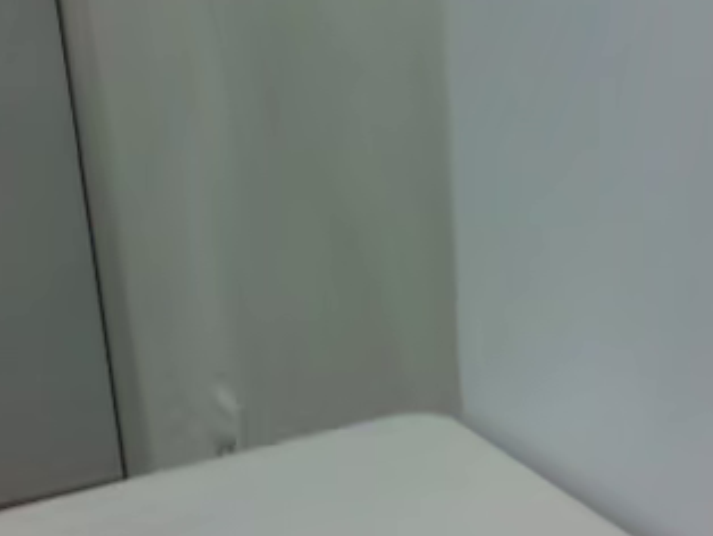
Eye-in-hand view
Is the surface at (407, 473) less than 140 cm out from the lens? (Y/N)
Y
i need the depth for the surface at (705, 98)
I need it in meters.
I'd say 0.550 m.
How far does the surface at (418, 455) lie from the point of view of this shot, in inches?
The depth is 30.9 in.
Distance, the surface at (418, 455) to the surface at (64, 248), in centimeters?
It's about 114.2 cm.
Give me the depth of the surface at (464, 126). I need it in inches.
Roughly 28.9 in.
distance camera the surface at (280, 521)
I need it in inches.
Looks like 28.3 in.
